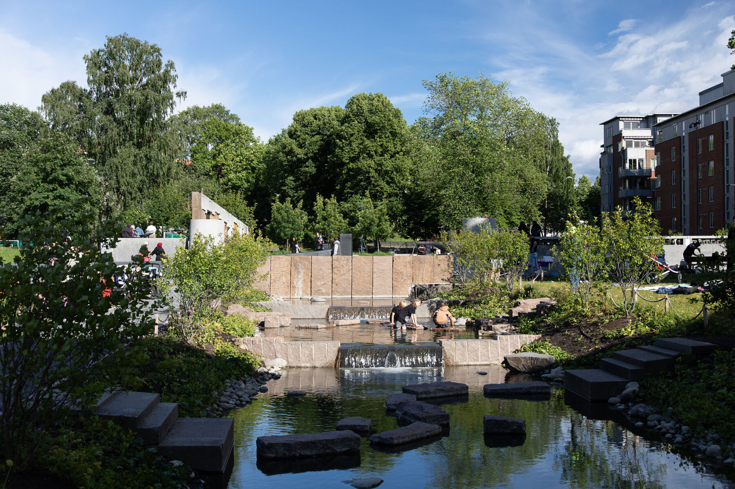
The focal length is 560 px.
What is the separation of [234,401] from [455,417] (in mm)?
3340

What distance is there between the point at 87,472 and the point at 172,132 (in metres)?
36.4

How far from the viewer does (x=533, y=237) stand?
81.8 ft

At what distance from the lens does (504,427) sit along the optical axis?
23.8 ft

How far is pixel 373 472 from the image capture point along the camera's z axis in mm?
5949

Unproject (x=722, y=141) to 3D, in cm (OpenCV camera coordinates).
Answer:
(2994, -870, 4691)

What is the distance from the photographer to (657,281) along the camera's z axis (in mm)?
19797

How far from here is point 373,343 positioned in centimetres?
1373

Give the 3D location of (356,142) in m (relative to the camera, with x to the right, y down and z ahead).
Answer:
(-0.86, -8.08, 44.28)

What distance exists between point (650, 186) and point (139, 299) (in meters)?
71.6

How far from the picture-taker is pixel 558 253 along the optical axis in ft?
46.1

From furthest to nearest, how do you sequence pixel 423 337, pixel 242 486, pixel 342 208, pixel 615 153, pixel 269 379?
pixel 615 153
pixel 342 208
pixel 423 337
pixel 269 379
pixel 242 486

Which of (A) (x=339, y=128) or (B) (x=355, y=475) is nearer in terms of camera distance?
(B) (x=355, y=475)

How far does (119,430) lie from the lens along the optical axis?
5.16 m

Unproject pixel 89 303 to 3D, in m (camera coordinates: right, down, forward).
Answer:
(-2.02, 0.43, 4.04)

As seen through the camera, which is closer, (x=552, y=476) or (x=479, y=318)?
(x=552, y=476)

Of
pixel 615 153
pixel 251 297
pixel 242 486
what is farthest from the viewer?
pixel 615 153

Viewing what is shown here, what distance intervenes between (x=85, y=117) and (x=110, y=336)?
3673cm

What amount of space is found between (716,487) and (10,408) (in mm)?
6323

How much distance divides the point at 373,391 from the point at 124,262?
14.7 meters

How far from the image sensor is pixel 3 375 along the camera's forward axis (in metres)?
4.03

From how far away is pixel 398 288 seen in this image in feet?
85.1

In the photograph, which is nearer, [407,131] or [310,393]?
[310,393]
